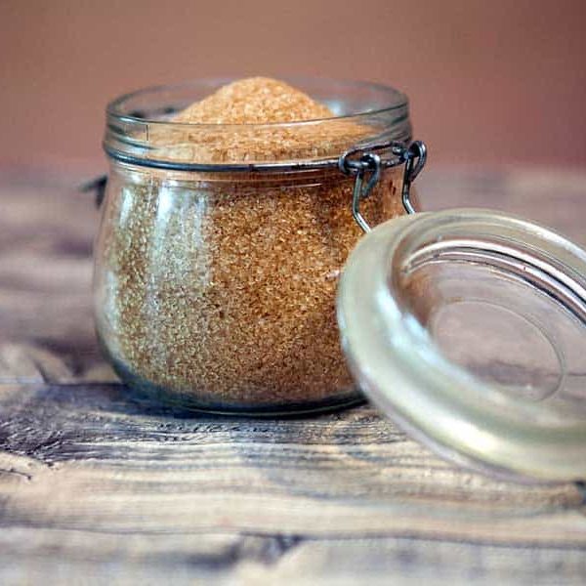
> The glass jar at pixel <241, 244> less wide than 3 in?
[1] Yes
[2] No
2
> Give me the width of the metal clasp at pixel <374, 170>, please.
[1] 0.6 in
[2] 1.0 in
2
> What's the end-to-end length of the jar rim at pixel <253, 142>?
[1] 3.9 in
[2] 1.8 in
[3] 18.1 in
[4] 8.4 in
1
> Distance, the metal clasp at pixel <374, 170> to the jar rim at pixel <253, 142>?
[1] 1.5 in
[2] 3.3 in
1
